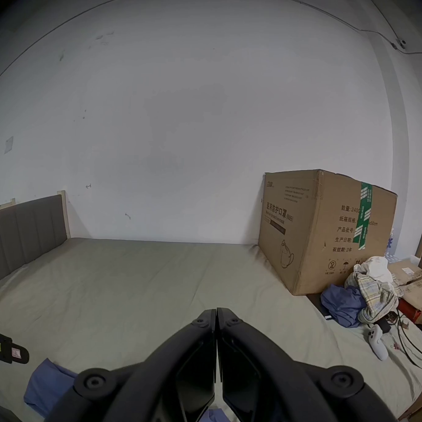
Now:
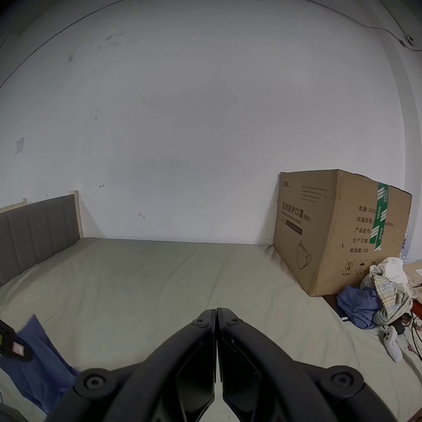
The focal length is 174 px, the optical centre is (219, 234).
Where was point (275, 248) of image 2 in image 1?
[259, 247]
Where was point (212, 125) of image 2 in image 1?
[198, 126]
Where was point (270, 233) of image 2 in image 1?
[255, 233]
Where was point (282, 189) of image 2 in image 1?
[266, 189]
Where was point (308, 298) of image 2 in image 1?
[292, 297]
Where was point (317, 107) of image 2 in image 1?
[304, 108]
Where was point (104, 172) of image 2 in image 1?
[91, 172]
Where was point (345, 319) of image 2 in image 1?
[328, 317]
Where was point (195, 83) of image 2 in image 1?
[182, 83]
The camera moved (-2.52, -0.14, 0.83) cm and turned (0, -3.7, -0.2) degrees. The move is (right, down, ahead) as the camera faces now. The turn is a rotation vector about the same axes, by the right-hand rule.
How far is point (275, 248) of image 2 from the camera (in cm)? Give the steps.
In image 1: (259, 247)
Lens distortion: small
Without the rotation = (259, 247) rotated by (0, 3.7, 0.2) degrees = (271, 247)
Shift in x = 271 − 275 = -4 px, too small to triangulate
Estimated depth ≈ 114.4 cm
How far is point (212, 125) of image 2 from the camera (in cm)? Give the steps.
In image 1: (198, 126)
Lens distortion: too large to triangulate
Estimated depth ≈ 96.6 cm
